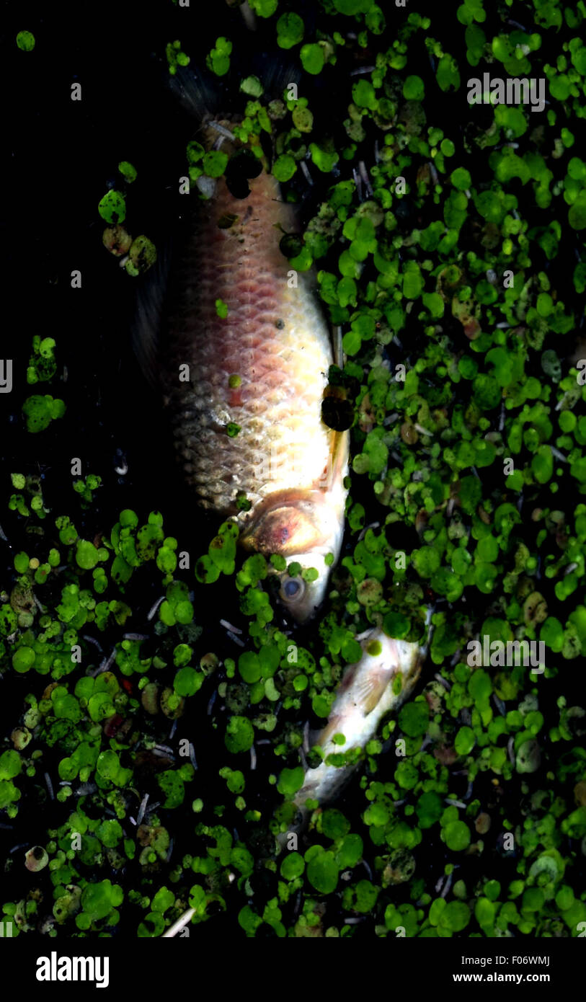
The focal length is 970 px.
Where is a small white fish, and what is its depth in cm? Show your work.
Position in the image: (362, 708)
Opposite edges: (300, 825), (429, 610)
Size in pixels = √((429 − 300)² + (825 − 610)²) = 251 px
Real size ≈ 4.8 cm
Depth = focal length × real size ÷ size in pixels = 970 × 4.8 ÷ 251 = 18.5 cm
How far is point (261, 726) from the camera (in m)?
0.182
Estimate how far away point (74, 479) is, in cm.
17.8
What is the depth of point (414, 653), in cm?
18.9
